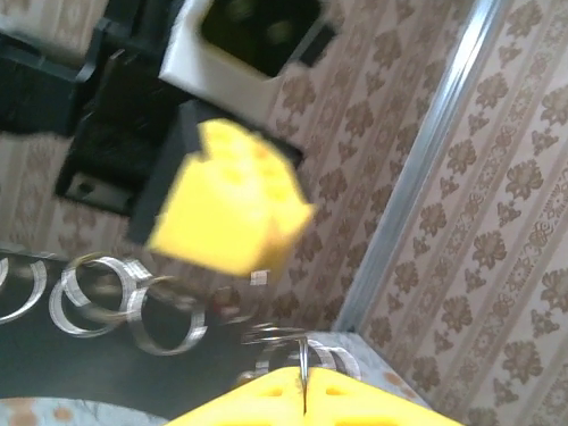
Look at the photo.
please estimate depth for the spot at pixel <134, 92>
approximately 17.4 centimetres
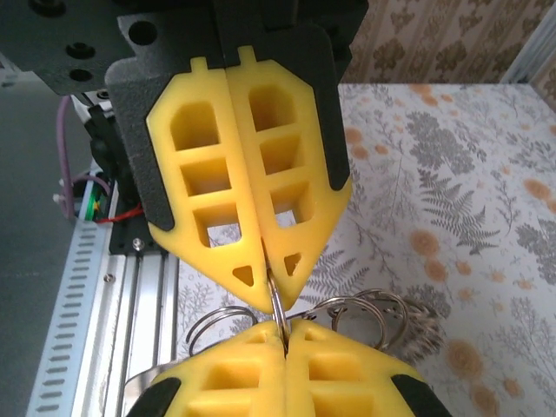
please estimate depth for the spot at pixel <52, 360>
approximately 33.7 centimetres
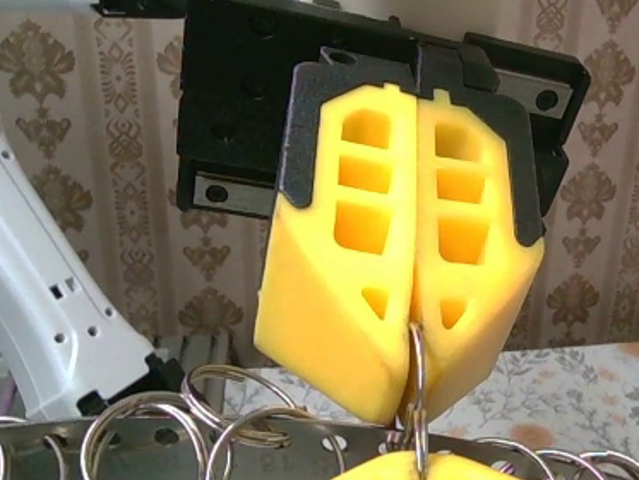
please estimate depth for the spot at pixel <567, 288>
approximately 78.5 centimetres
